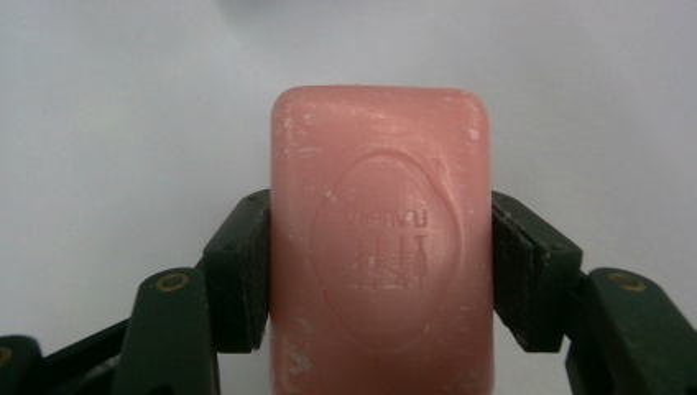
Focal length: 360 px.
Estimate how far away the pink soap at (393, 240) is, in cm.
8.3
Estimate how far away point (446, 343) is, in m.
0.078
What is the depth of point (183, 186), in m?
0.144
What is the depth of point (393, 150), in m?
0.079
